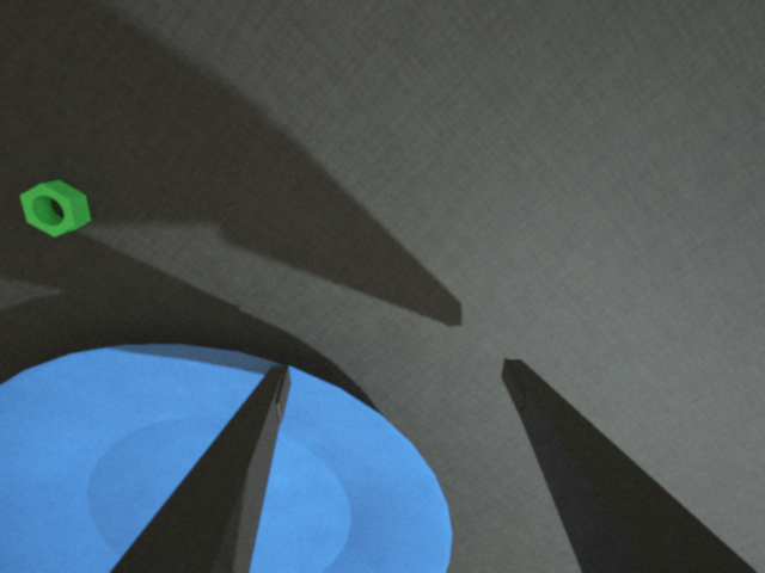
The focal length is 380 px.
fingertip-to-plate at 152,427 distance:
12.0 cm.
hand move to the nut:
12.6 cm left, 5.6 cm up and 2.5 cm forward.
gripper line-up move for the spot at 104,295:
11.7 cm left and 2.1 cm up.
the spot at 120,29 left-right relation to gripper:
Left.
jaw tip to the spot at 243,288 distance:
7.0 cm.
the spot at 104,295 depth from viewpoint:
15.4 cm.
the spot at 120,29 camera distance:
12.0 cm.
